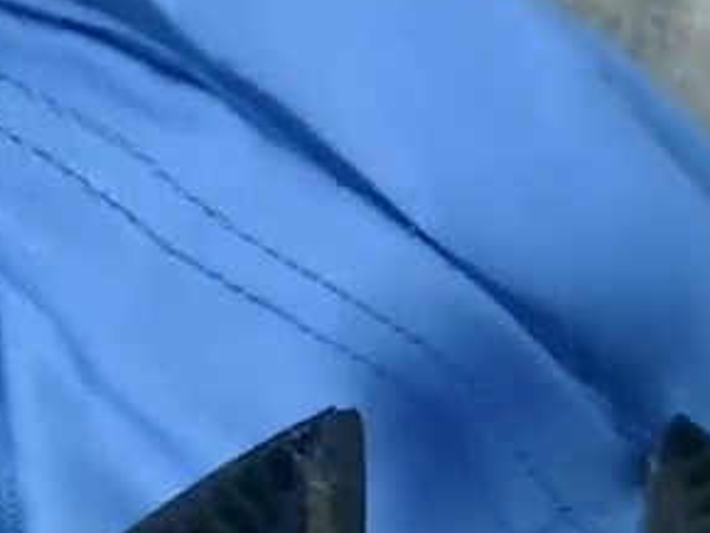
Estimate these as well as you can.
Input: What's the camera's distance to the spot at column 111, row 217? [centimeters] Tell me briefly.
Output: Roughly 13.7 cm.
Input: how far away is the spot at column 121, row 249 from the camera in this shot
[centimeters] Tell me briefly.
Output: About 13.8 cm.
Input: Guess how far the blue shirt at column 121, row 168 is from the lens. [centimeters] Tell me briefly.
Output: 13.5 cm or so.
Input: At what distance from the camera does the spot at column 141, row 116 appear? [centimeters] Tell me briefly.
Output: Looks like 13.4 cm.
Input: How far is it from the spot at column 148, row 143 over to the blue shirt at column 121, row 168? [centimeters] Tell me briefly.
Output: About 0.4 cm apart.
